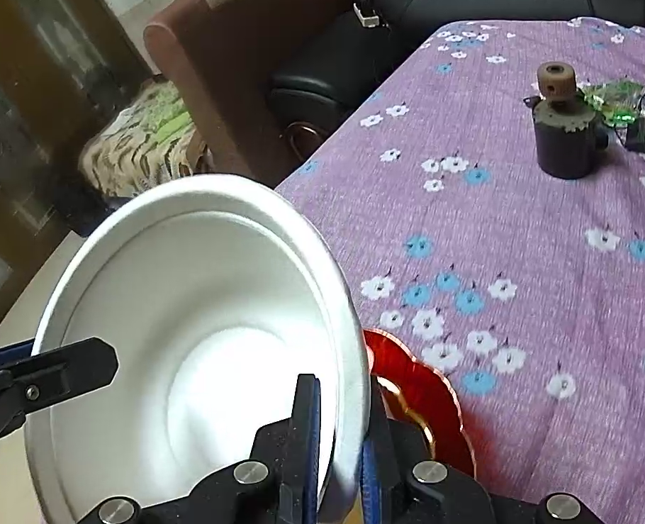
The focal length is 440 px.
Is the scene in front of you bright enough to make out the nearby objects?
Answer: Yes, the nearby objects are lit well enough to make out clearly.
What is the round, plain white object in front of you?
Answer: It is a white bowl.
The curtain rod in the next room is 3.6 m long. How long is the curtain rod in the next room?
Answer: The curtain rod in the next room is 3.6 m long.
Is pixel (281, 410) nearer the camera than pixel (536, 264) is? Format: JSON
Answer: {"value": true}
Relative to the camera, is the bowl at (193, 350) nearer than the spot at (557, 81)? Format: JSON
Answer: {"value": true}
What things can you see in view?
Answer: White bowl, red scalloped dish, floral tablecloth, dark cup-like object with a brown top, black gripper parts, brown and black furniture
